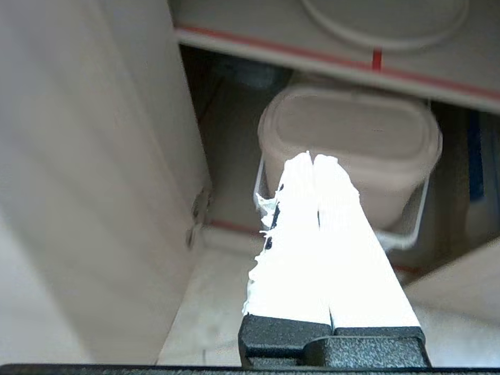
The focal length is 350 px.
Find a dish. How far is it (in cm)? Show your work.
Location: (384, 19)
Edge pixels: (319, 23), (462, 23)
Apparent size = 462 - 319 = 143 px
True size ≈ 16.0 cm
Distance from the camera = focal length × true size / apparent size = 350 × 16.0 / 143 = 39.2 cm
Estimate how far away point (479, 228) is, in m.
0.549
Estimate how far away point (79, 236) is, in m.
0.293
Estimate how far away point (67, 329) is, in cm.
31.6
